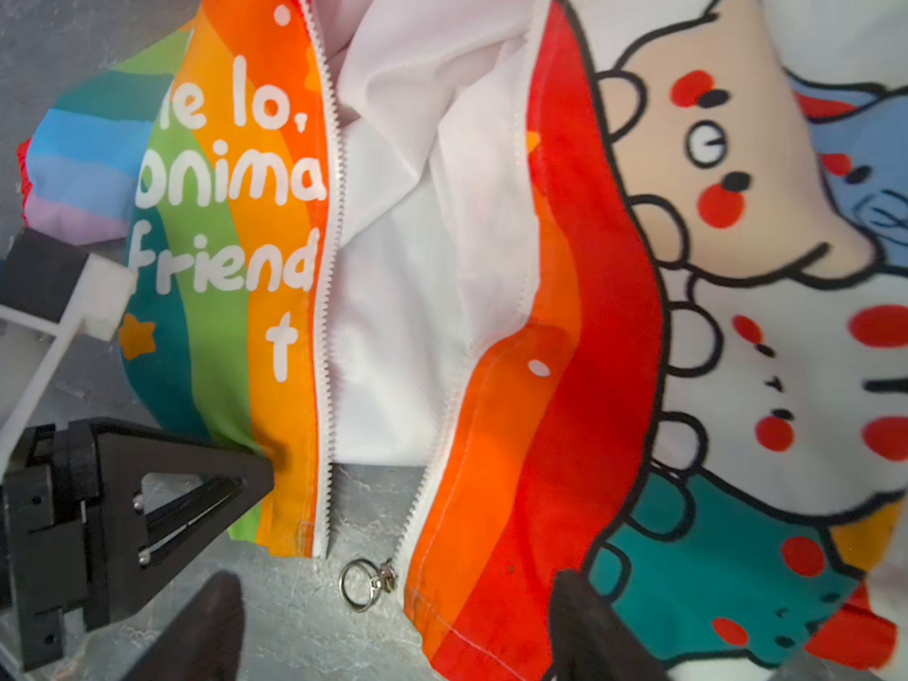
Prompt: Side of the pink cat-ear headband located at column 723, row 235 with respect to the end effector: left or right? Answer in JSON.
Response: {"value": null}

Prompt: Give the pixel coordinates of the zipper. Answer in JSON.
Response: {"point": [325, 276]}

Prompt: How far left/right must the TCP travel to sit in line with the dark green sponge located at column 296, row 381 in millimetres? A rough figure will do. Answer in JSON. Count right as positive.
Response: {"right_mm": null}

